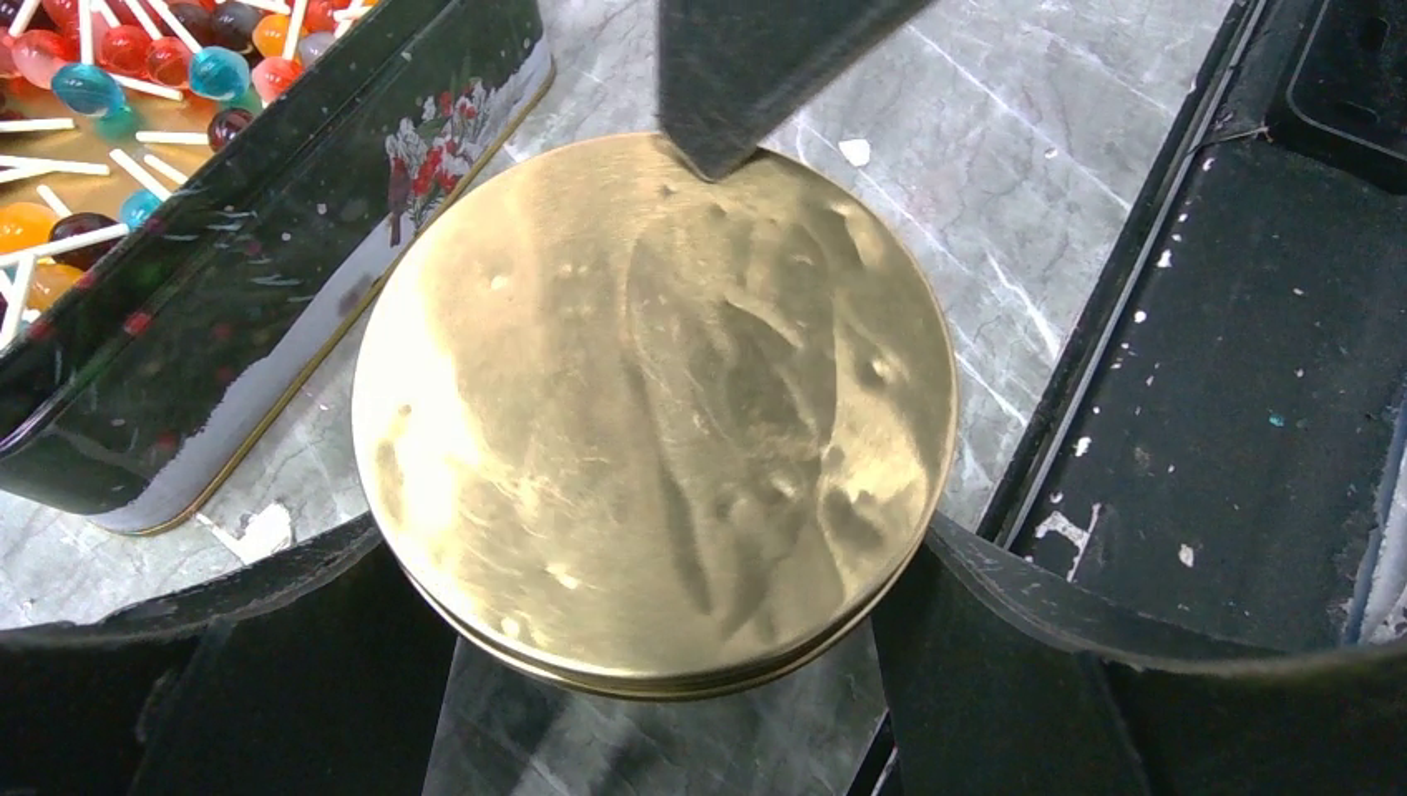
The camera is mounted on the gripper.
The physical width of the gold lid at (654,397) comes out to 0.079 m.
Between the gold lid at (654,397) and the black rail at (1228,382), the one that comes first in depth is the gold lid.
